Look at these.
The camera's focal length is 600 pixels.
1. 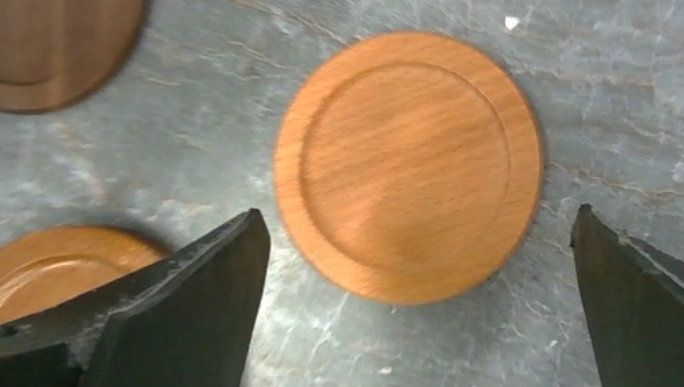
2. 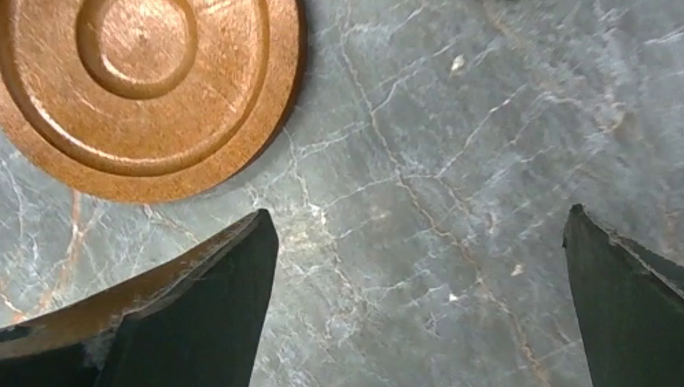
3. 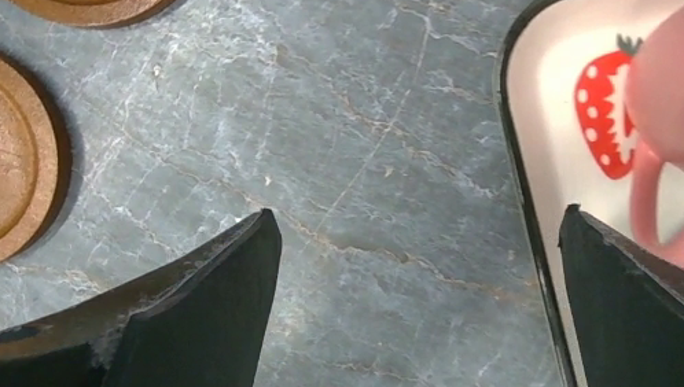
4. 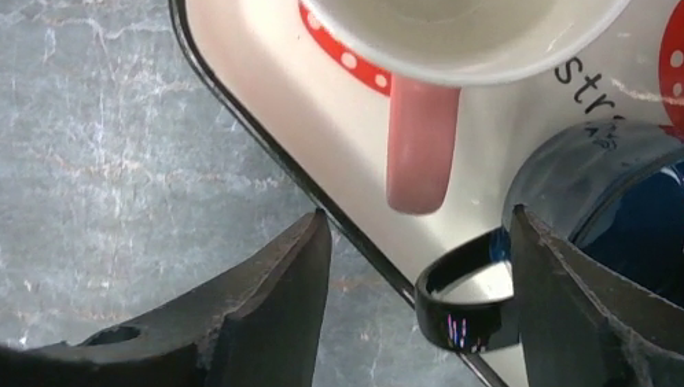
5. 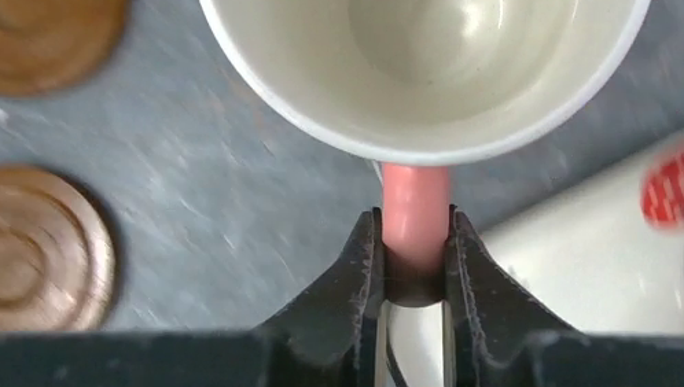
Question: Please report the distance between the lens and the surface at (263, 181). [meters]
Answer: It's about 0.336 m away.

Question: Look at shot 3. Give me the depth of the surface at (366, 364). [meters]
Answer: The surface at (366, 364) sits about 0.300 m away.

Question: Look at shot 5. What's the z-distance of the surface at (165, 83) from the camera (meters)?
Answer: Maybe 0.339 m.

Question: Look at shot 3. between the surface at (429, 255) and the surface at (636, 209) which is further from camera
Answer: The surface at (429, 255) is further away.

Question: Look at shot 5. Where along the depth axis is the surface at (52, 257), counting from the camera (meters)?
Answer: Somewhere near 0.336 m.

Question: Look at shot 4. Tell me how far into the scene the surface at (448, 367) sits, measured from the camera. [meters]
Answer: It's roughly 0.251 m from the lens.

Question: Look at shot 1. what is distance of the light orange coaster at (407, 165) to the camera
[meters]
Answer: The light orange coaster at (407, 165) sits about 0.195 m away.

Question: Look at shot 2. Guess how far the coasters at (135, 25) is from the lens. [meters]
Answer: Estimated at 0.201 m.

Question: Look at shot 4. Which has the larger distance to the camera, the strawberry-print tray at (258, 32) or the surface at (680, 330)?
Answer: I think the strawberry-print tray at (258, 32).

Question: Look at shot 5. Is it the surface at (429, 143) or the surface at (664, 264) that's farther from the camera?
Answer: The surface at (664, 264) is the farther one.

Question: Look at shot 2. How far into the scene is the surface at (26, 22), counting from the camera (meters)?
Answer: Somewhere near 0.205 m.

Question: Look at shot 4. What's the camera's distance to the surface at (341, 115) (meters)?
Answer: The camera is 0.224 m from the surface at (341, 115).

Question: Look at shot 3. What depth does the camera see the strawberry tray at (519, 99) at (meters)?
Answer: Its depth is about 0.264 m.

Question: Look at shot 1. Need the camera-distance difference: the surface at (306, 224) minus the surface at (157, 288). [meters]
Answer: By about 0.102 m.

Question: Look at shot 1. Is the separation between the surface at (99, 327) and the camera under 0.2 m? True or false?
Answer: true

